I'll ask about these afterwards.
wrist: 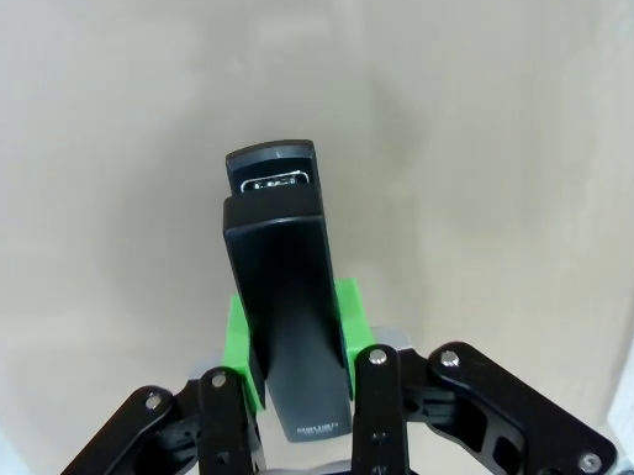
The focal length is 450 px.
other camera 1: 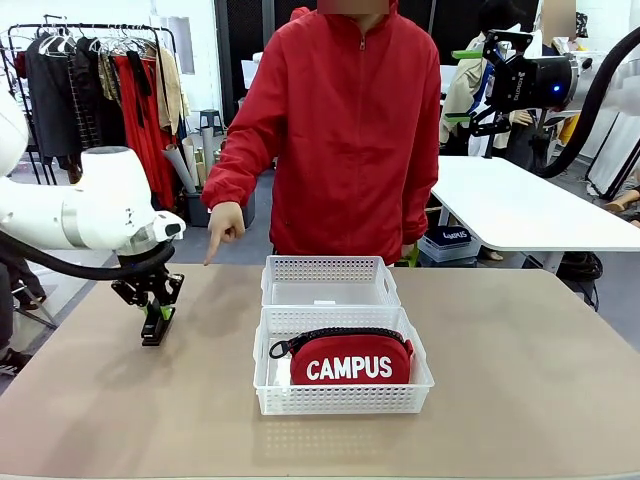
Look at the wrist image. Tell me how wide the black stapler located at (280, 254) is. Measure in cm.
2.6 cm.

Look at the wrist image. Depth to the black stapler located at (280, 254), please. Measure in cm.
11.7 cm.

